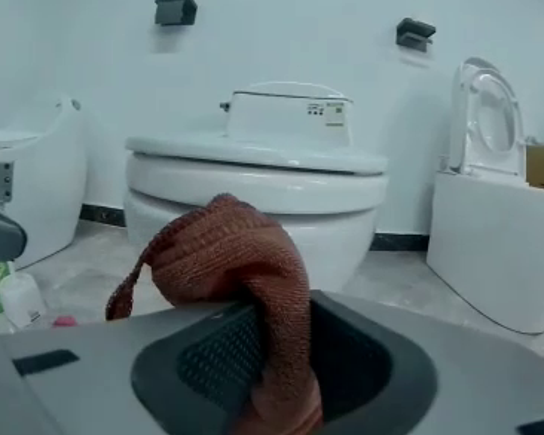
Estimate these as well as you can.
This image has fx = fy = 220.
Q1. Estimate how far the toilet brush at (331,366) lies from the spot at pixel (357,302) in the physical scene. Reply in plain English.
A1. This image doesn't seem to have a toilet brush in it.

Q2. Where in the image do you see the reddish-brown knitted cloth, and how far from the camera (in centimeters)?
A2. (240,272), 9.3 centimetres

